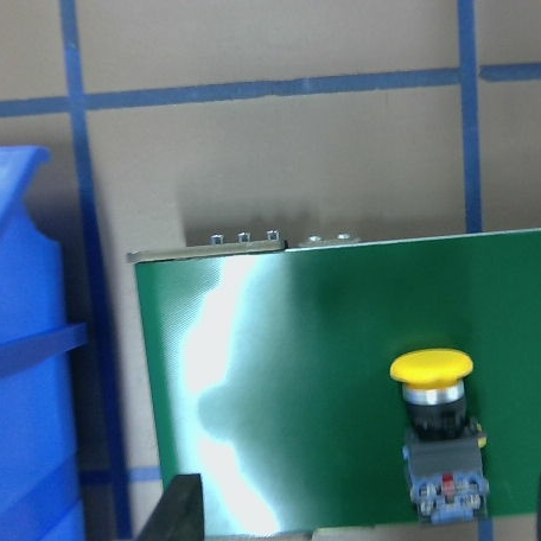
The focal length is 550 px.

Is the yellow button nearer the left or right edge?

right

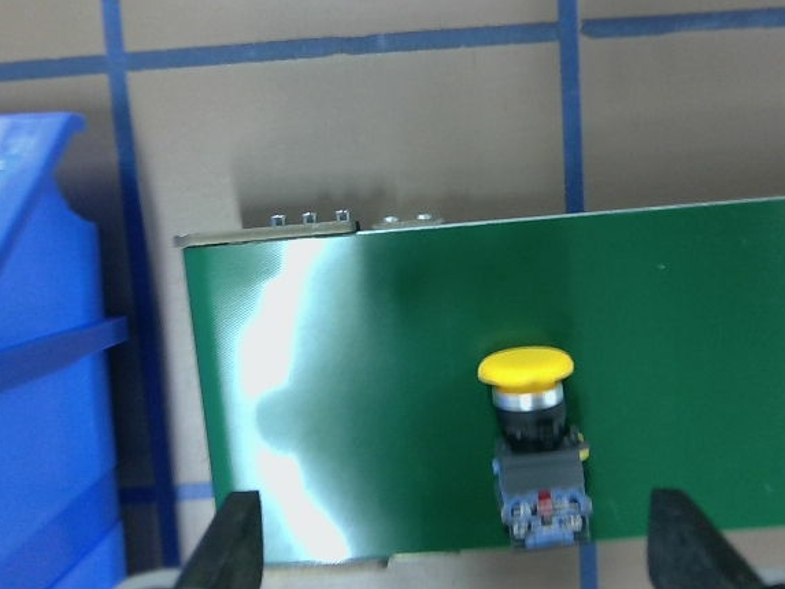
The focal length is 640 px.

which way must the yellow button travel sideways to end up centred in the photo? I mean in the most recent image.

left

